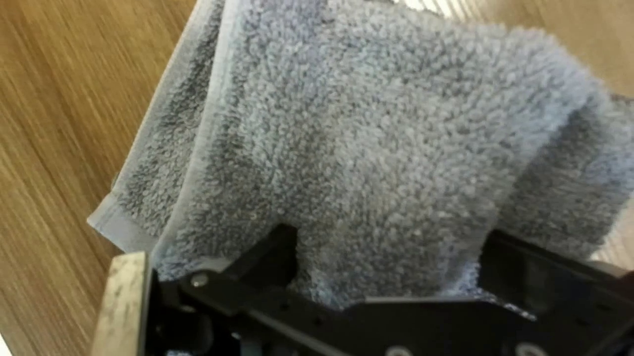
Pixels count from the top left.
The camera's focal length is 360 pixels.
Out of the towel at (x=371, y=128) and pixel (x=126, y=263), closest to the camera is pixel (x=126, y=263).
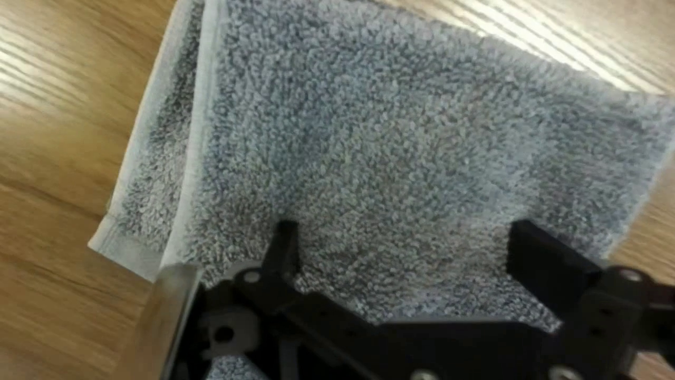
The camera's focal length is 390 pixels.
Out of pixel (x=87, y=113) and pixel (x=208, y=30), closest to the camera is pixel (x=208, y=30).
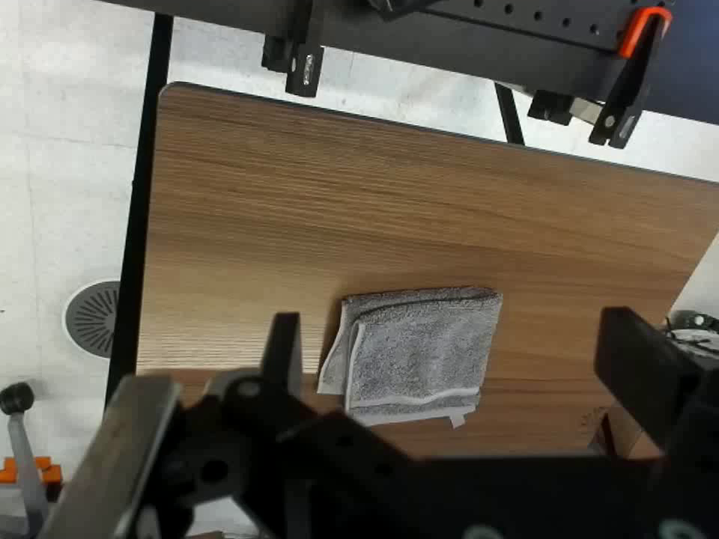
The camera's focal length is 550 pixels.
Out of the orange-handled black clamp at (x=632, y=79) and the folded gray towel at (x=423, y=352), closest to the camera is the orange-handled black clamp.
